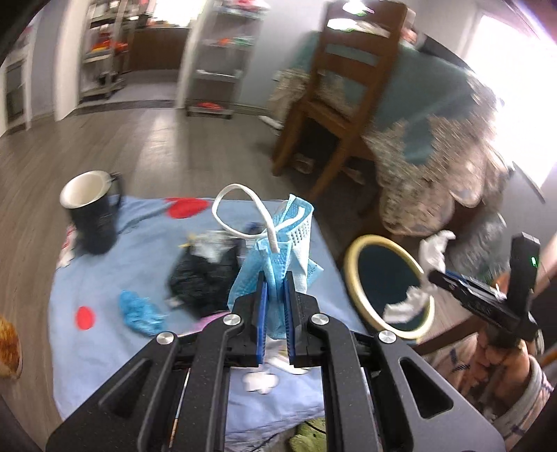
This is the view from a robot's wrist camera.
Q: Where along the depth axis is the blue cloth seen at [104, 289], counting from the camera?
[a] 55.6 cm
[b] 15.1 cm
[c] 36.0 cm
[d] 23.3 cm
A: [d] 23.3 cm
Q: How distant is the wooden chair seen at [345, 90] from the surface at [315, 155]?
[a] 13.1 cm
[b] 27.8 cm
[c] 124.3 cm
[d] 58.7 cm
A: [d] 58.7 cm
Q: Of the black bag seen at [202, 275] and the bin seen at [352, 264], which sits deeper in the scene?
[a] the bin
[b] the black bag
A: [a] the bin
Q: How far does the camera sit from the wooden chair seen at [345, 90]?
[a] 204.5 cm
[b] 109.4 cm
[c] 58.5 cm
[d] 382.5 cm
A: [c] 58.5 cm
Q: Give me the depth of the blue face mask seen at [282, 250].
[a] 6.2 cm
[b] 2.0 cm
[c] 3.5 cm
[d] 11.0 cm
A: [d] 11.0 cm
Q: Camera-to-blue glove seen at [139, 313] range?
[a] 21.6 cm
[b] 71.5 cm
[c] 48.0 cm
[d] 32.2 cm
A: [a] 21.6 cm
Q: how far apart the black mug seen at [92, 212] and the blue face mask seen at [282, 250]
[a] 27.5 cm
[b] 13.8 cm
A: [a] 27.5 cm
